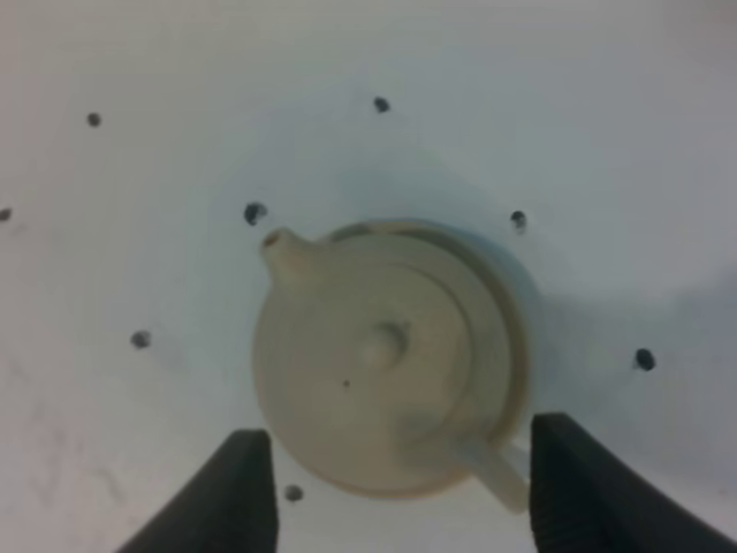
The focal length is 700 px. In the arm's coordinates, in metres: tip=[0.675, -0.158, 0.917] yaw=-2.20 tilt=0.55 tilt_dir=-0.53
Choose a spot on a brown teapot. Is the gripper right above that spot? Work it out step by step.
Brown teapot: pixel (380, 358)
Where the gripper would land: (385, 423)
Error right in the picture ≈ -0.001 m
Error up in the picture ≈ 0.019 m
Picture right, in the arm's axes = (cos(yaw), sin(yaw)) = (cos(-2.20), sin(-2.20)) = (-0.589, -0.808)
Picture up, in the arm's axes = (-sin(yaw), cos(yaw)) = (0.808, -0.589)
Move = error right × picture right + error up × picture up = -0.001 × (-0.589, -0.808) + 0.019 × (0.808, -0.589) = (0.016, -0.010) m
Goal = tip + move = (0.675, -0.158) + (0.016, -0.010) = (0.691, -0.168) m
Length of the move = √(0.016² + (-0.010)²) = 0.019 m
Lined up (within 0.02 m)? 0.019 < 0.02, so yes
